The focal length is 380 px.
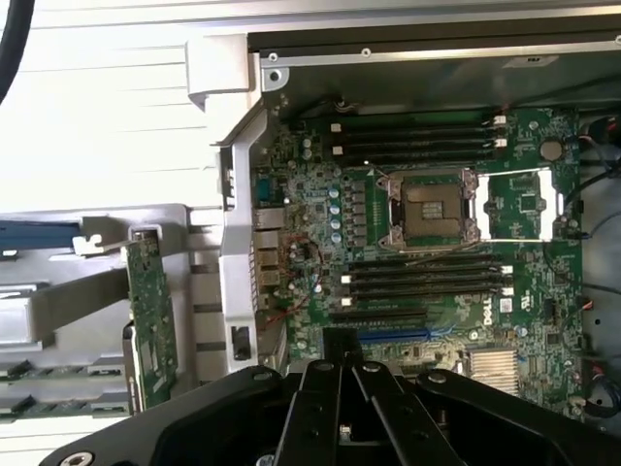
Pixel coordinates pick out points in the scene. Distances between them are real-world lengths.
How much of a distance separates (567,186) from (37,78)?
1.708 ft

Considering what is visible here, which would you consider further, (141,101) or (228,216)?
(141,101)

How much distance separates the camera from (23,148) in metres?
0.378

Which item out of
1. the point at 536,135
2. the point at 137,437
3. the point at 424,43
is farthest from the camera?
the point at 536,135

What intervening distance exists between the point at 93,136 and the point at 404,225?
316mm

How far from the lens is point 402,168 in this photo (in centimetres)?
35.4

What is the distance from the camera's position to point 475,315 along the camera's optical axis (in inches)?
14.19

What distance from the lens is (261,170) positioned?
35.1 cm

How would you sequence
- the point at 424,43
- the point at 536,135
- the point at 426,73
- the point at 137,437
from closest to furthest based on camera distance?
the point at 137,437, the point at 424,43, the point at 426,73, the point at 536,135

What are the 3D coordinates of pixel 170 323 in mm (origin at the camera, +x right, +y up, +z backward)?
(-131, -81, -356)

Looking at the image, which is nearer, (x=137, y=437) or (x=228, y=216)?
(x=137, y=437)

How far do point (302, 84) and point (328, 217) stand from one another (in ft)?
0.429

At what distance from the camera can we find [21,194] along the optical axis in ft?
1.245

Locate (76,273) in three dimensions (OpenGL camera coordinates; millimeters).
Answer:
(-229, -35, -371)

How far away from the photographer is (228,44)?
20.1 cm

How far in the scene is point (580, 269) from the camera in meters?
0.357

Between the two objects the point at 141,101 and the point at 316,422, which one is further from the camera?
the point at 141,101

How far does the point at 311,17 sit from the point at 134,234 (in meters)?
0.260

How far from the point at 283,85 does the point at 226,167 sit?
56 mm

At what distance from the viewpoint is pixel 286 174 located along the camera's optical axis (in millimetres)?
355

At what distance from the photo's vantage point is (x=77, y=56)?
36.9cm

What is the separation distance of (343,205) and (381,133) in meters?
0.074

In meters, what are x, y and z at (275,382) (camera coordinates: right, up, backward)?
(-0.009, -0.038, -0.101)
